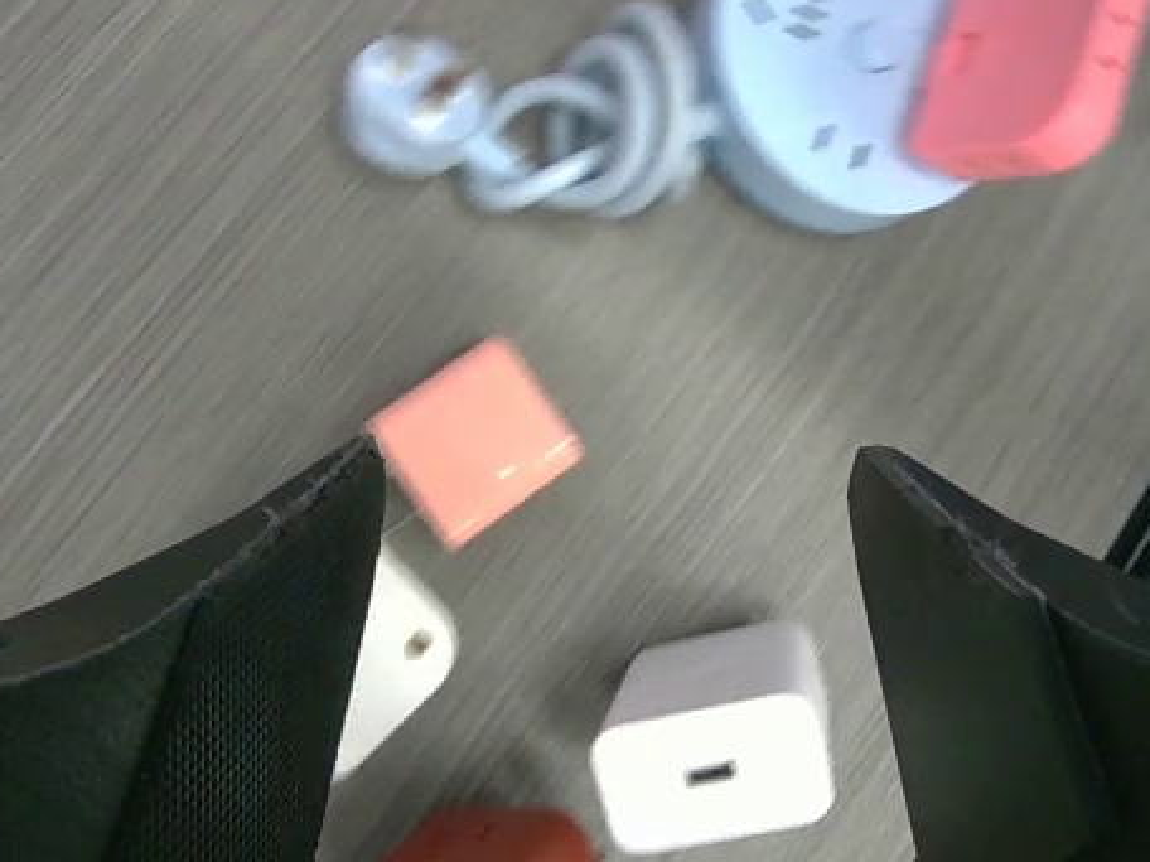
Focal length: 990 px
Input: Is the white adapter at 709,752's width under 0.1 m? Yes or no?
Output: Yes.
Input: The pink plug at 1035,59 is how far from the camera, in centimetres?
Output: That's 25.6 cm.
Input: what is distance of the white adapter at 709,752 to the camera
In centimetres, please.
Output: Maybe 23.5 cm.
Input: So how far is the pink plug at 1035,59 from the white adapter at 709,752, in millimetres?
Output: About 193 mm apart.
